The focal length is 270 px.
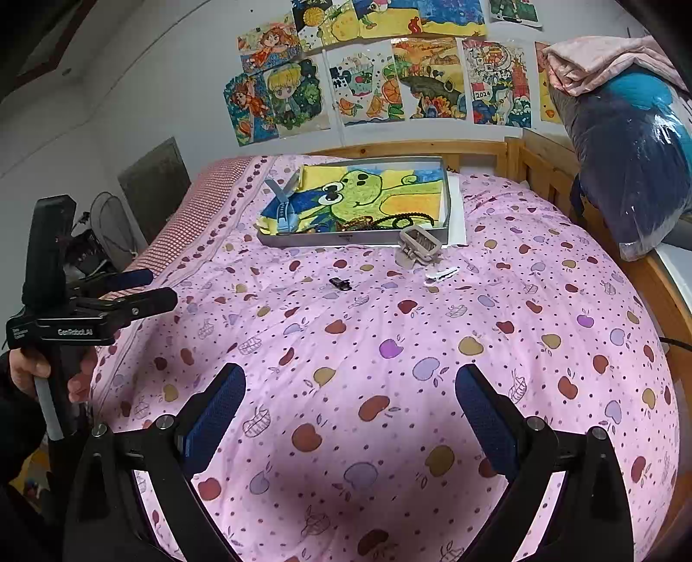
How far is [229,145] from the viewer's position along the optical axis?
3.757 ft

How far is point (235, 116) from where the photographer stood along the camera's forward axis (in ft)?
3.35

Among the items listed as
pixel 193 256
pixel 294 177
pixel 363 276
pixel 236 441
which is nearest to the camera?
pixel 236 441

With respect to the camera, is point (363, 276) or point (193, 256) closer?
point (363, 276)

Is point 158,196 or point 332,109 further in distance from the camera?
point 158,196

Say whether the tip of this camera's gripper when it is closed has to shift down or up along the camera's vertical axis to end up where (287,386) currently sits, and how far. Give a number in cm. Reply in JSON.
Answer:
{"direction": "down", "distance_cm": 3.4}

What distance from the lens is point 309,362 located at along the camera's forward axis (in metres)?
0.20

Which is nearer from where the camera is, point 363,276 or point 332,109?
point 363,276

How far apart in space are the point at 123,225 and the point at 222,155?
132.5 cm

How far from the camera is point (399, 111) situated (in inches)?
34.55

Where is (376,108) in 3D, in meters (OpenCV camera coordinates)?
(0.119, -0.746, 0.891)

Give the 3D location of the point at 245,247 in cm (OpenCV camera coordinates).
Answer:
(-20.0, -8.7, 49.0)

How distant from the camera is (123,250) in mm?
1602

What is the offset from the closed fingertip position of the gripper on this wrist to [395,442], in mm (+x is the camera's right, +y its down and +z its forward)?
(27, 54, 9)

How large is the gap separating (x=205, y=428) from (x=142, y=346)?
12.06 inches

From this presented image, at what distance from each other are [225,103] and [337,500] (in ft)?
4.89

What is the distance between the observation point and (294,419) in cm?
16.3

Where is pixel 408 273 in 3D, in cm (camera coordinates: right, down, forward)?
(8.0, -2.4, 34.4)

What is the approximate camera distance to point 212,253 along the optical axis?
478mm

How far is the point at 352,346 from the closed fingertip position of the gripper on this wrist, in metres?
0.08

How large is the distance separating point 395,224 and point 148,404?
0.45 metres

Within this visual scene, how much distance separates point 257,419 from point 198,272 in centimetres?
35.5

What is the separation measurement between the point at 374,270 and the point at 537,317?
21.3 centimetres

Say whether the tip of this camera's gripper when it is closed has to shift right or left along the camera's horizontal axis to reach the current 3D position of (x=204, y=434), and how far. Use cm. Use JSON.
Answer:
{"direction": "left", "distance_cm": 4.7}

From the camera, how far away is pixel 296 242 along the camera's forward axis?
0.47 meters

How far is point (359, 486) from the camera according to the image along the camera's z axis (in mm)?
121

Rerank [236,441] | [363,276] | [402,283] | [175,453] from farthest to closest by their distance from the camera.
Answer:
[363,276]
[402,283]
[236,441]
[175,453]
